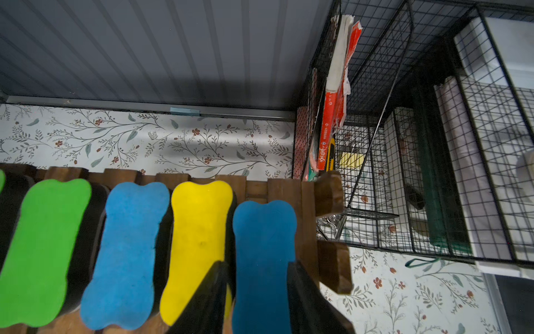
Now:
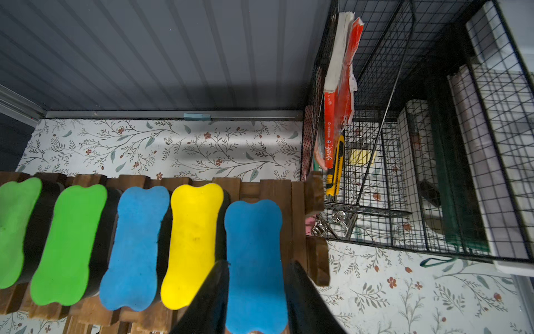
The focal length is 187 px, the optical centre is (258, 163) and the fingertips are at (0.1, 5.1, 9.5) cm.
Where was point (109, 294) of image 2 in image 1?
[93, 310]
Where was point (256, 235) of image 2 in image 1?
[268, 239]
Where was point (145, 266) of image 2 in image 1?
[138, 275]
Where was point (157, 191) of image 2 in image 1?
[154, 189]
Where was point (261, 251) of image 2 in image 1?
[275, 257]
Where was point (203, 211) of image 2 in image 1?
[209, 212]
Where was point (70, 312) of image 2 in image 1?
[38, 332]
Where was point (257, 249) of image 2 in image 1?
[270, 254]
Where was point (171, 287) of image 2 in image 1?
[172, 301]
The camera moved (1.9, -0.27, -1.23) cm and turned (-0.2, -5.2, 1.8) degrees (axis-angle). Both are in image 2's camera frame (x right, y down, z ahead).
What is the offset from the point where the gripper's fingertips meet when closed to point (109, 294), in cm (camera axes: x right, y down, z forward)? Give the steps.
Same point in image 1: (93, 310)
Lens distortion: small
With the camera's turn undone = (93, 310) rotated by (0.2, 5.2, -1.8) degrees = (126, 303)
Parallax in x = 126 - 109 = 17 px
Pixels from centre = 126 - 258 = -132 px
Depth = (focal length × move right - pixels from centre × move ahead) / parallax = (187 × 1.9 - (-132) × (-1.23)) / 17 = (355.3 - 162.36) / 17 = 192.94 / 17 = 11.3 cm
Right of the camera ≈ -8.9 cm
Down from the camera ≈ 7.3 cm
From the fingertips = (right, down, depth) - fingertips = (-8.9, 7.3, 11.3) - (0.1, 5.1, 9.5) = (-9.0, 2.2, 1.8) cm
Between the fingers? no
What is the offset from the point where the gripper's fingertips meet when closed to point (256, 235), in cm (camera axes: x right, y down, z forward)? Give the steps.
Same point in image 1: (268, 239)
Lens distortion: small
With the camera's turn undone = (268, 239) rotated by (0.2, 5.2, -1.8) degrees = (288, 238)
Parallax in x = 288 - 256 = 32 px
Pixels from centre = 288 - 258 = 30 px
Depth = (focal length × move right - pixels from centre × move ahead) / parallax = (187 × 1.9 - 30 × (-1.23)) / 32 = (355.3 - (-36.9)) / 32 = 392.2 / 32 = 12.3 cm
Right of the camera ≈ -0.2 cm
Down from the camera ≈ 4.3 cm
From the fingertips = (right, down, depth) - fingertips = (-0.2, 4.3, 12.3) - (0.1, 5.1, 9.5) = (-0.3, -0.8, 2.8) cm
Between the fingers? no
